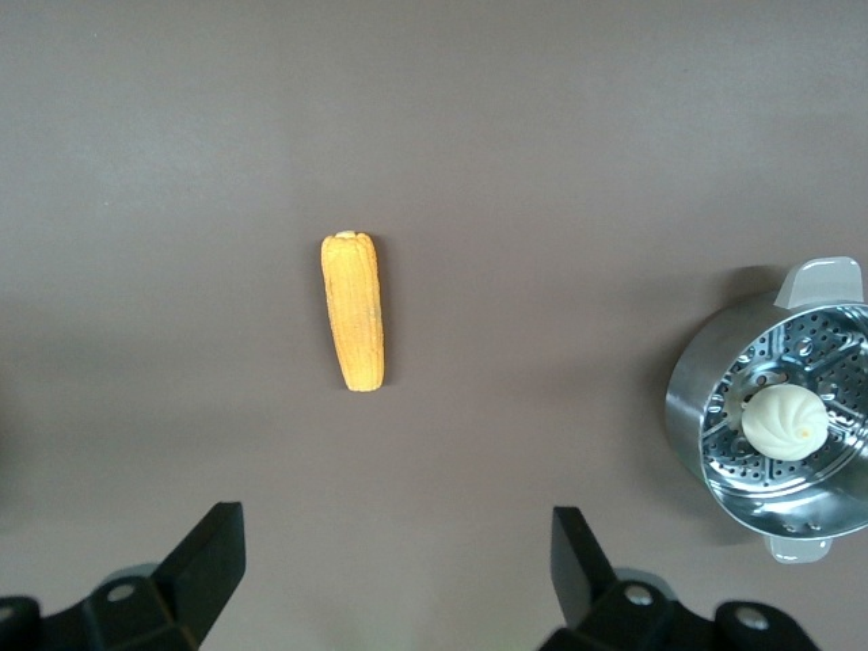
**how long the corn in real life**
156 mm

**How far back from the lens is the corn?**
493 mm

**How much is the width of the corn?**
49 mm

